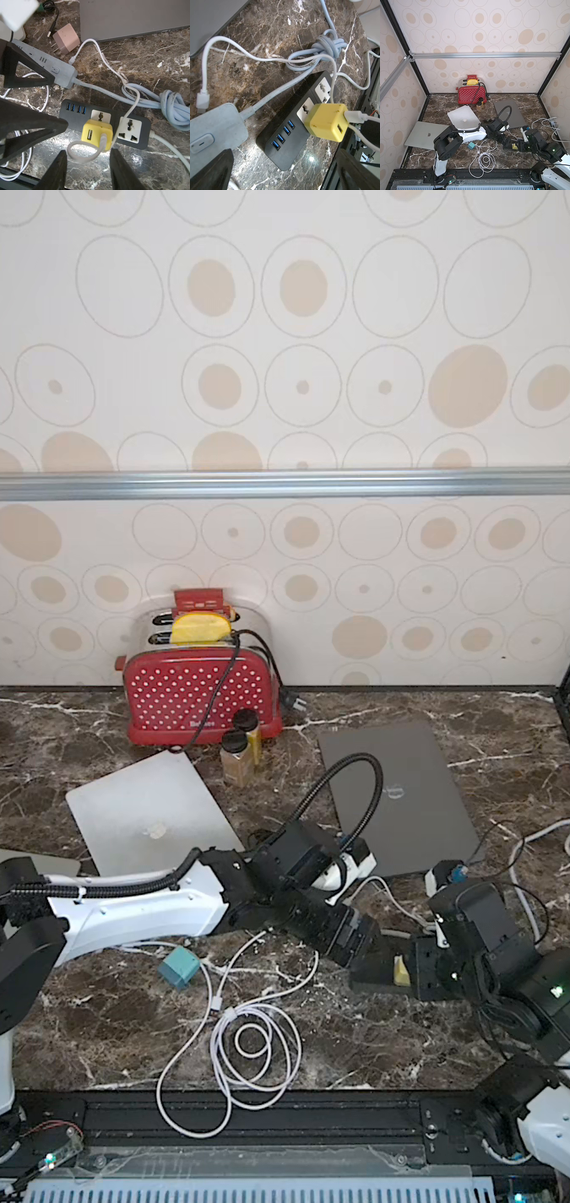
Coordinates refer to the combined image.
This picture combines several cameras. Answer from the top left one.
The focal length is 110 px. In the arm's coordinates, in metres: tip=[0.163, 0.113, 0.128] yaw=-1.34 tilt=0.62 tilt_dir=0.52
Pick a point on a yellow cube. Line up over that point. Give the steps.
Yellow cube: pixel (96, 135)
Spot straight below the gripper: (96, 139)
Gap right in the picture: about -0.001 m
Gap up in the picture: about 0.005 m
Picture right, in the arm's axes = (cos(yaw), sin(yaw)) = (cos(-1.34), sin(-1.34)) = (0.229, -0.973)
Picture up, in the arm's axes = (-sin(yaw), cos(yaw)) = (0.973, 0.229)
Move = gap right * picture right + gap up * picture up = -0.001 * (0.229, -0.973) + 0.005 * (0.973, 0.229) = (0.005, 0.002) m
Target = tip + move = (0.163, 0.113) + (0.005, 0.002) = (0.168, 0.115) m
Length of the move = sqrt(0.005^2 + 0.002^2) = 0.005 m
Lined up to begin with (within 0.02 m)? 0.005 < 0.02, so yes
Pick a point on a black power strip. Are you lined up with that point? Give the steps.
Black power strip: pixel (77, 120)
Spot straight below the gripper: (96, 139)
Gap right in the picture: about -0.041 m
Gap up in the picture: about 0.019 m
Picture right, in the arm's axes = (cos(yaw), sin(yaw)) = (cos(-1.34), sin(-1.34)) = (0.229, -0.973)
Picture up, in the arm's axes = (-sin(yaw), cos(yaw)) = (0.973, 0.229)
Move = gap right * picture right + gap up * picture up = -0.041 * (0.229, -0.973) + 0.019 * (0.973, 0.229) = (0.009, 0.044) m
Target = tip + move = (0.163, 0.113) + (0.009, 0.044) = (0.172, 0.157) m
Length of the move = sqrt(0.009^2 + 0.044^2) = 0.045 m
Lined up (within 0.02 m)? 0.045 >= 0.02, so no
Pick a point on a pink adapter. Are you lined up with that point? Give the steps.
Pink adapter: pixel (66, 39)
Spot straight below the gripper: (96, 139)
Gap right in the picture: about -0.067 m
Gap up in the picture: about 0.170 m
Picture right, in the arm's axes = (cos(yaw), sin(yaw)) = (cos(-1.34), sin(-1.34)) = (0.229, -0.973)
Picture up, in the arm's axes = (-sin(yaw), cos(yaw)) = (0.973, 0.229)
Move = gap right * picture right + gap up * picture up = -0.067 * (0.229, -0.973) + 0.170 * (0.973, 0.229) = (0.150, 0.104) m
Target = tip + move = (0.163, 0.113) + (0.150, 0.104) = (0.313, 0.217) m
Length of the move = sqrt(0.150^2 + 0.104^2) = 0.183 m
Lined up (within 0.02 m)? 0.183 >= 0.02, so no
